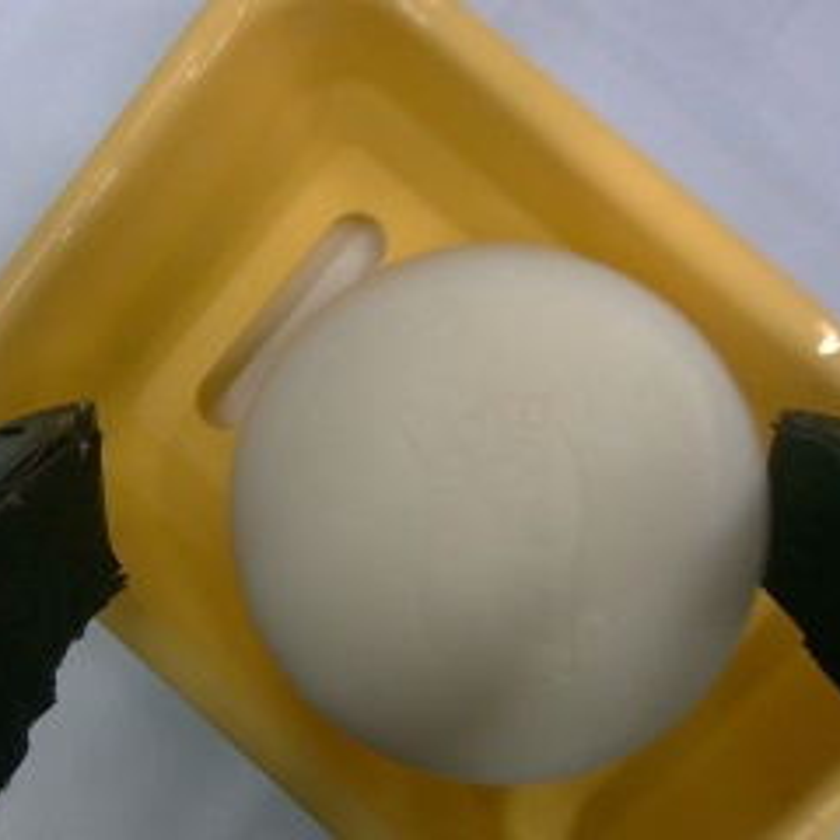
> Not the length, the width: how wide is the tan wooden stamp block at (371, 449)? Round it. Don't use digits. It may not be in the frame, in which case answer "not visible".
not visible
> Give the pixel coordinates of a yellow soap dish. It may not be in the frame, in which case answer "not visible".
(92, 295)
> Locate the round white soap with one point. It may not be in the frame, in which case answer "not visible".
(495, 509)
